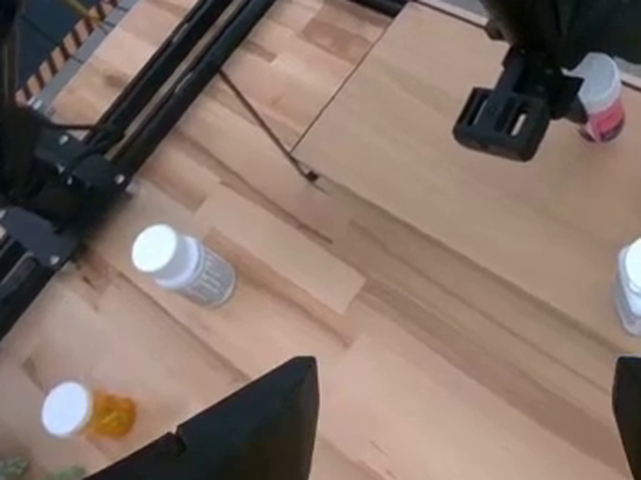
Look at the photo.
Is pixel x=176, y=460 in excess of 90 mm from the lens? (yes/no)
No
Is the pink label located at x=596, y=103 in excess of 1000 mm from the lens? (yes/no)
No
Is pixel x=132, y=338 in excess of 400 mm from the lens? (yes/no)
Yes
